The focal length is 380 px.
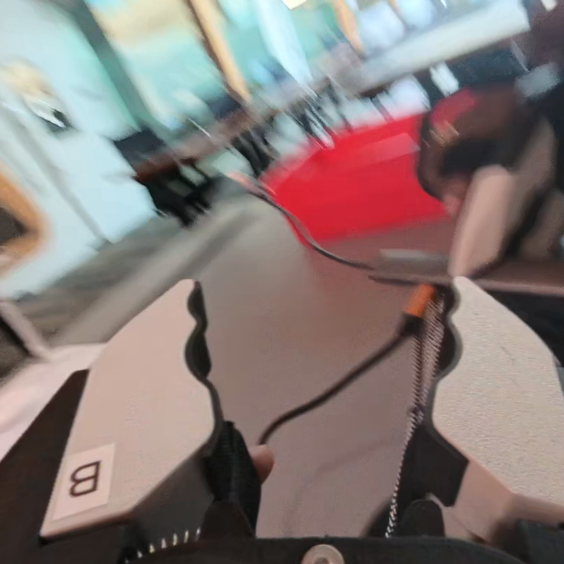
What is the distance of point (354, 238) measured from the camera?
52.7cm

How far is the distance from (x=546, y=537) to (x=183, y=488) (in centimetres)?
5.8

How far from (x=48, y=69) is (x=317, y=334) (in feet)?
19.468

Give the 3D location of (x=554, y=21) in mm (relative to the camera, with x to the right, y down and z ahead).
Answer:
(969, -915, 1311)

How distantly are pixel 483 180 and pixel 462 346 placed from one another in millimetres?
131

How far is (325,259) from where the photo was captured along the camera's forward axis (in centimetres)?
51.0

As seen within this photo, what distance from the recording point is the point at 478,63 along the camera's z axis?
1.585m

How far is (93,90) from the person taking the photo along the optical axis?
5.461 metres

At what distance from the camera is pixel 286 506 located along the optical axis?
23.0cm

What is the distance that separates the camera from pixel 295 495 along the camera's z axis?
0.767 feet

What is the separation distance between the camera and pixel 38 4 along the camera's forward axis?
5.049m

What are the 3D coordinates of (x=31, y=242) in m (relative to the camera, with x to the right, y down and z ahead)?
(-0.297, -0.043, 0.507)

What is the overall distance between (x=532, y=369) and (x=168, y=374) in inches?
3.21

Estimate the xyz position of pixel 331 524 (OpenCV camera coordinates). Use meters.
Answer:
(0.029, 0.141, 0.208)

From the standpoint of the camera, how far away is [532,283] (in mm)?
155

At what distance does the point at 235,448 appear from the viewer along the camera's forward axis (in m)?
0.262
